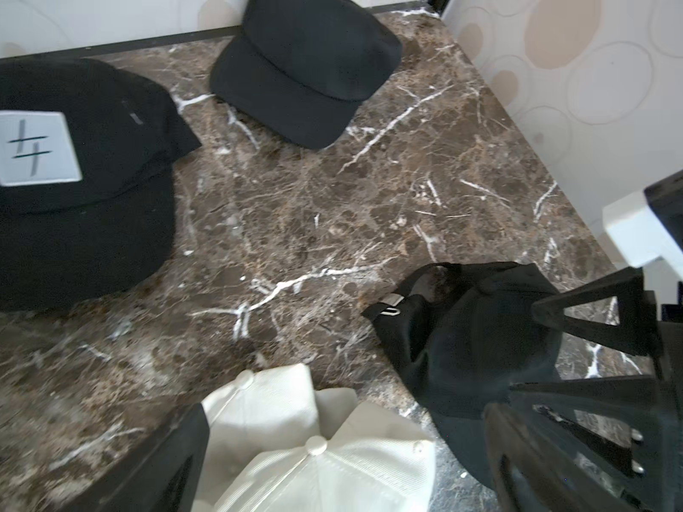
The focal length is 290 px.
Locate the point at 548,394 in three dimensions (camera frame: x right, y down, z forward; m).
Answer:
(0.125, 0.079, 0.172)

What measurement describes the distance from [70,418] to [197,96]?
31.8cm

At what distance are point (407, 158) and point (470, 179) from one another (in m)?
0.10

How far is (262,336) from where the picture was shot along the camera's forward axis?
278mm

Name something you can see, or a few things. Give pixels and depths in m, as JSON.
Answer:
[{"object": "off-white caps", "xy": [314, 443], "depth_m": 0.193}]

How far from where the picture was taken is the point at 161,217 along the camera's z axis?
273 mm

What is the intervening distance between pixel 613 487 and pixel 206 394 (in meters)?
0.42

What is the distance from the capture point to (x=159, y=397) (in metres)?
0.24

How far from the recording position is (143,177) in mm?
269

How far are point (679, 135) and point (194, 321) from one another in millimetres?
654

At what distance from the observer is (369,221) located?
1.150ft

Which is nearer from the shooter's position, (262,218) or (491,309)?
(491,309)

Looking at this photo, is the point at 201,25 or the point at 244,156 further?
the point at 201,25

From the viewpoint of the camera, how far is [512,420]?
0.269 feet

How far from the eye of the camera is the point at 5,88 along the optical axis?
0.694ft

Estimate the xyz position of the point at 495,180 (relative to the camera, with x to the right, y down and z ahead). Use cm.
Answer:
(23.5, -10.8, 43.3)

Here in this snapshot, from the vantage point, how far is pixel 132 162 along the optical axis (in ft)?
0.83

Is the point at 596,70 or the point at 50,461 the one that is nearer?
the point at 50,461
